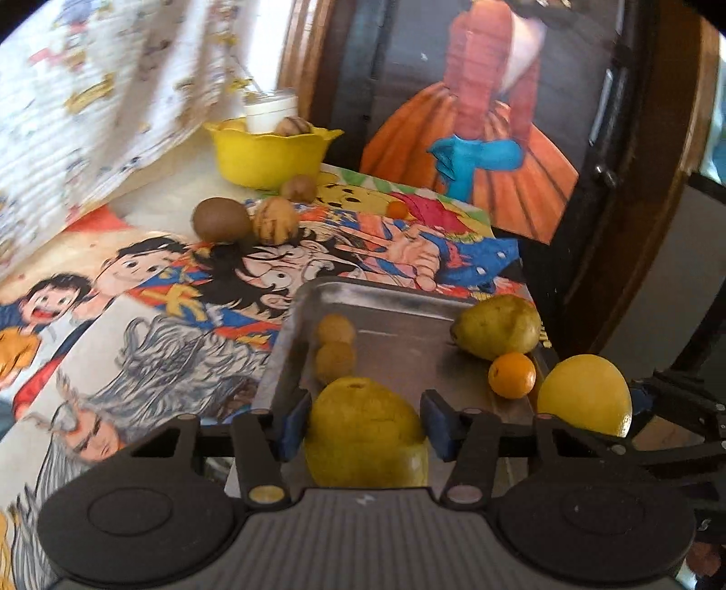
Of the statements the yellow pear at (365, 431) is nearer or the brown kiwi is nearer, regarding closeness to the lens, which one holds? the yellow pear is nearer
To bring the brown kiwi toward the greenish pear at (497, 326), should the gripper drag it rightward in the image? yes
If a portrait-mode effect kept the foreground crisp and blurred the background, which of the yellow pear at (365, 431) or the striped nut-like fruit at (276, 219) would end up sharper? the yellow pear
If the camera's view of one object were obstructed by the other after lining them up, which would be doing the obstructing, the tiny orange at (397, 209) or the greenish pear at (497, 326)? the greenish pear
If this photo were flipped left to right, would the brown kiwi appear to the left or right of the greenish pear at (497, 326)? right
Of the tiny orange at (397, 209) and the greenish pear at (497, 326), is the tiny orange at (397, 209) the one that isn't nearer the camera? yes
